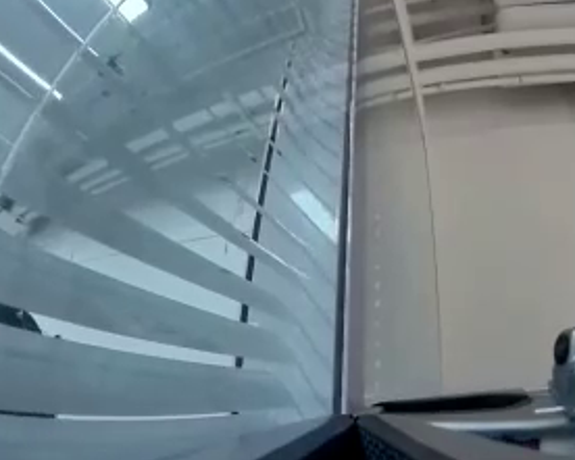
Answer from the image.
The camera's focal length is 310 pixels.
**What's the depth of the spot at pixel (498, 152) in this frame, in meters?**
1.64

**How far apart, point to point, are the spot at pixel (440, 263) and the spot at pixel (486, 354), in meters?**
0.53

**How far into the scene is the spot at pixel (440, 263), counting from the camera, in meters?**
1.51

